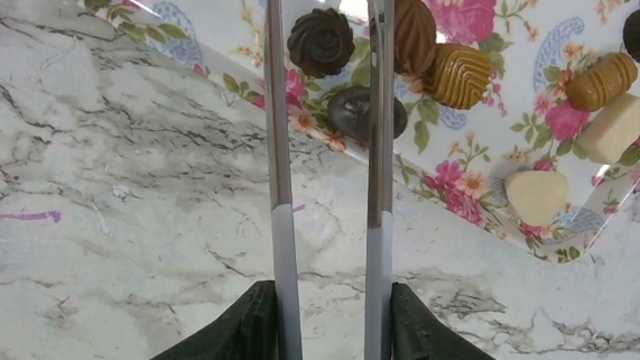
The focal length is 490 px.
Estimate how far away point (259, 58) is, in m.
0.216
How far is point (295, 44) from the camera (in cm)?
21.2
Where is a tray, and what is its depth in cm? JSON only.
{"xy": [539, 9], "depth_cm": 23.4}
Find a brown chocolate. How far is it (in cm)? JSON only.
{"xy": [599, 84], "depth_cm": 24.1}
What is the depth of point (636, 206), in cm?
29.9
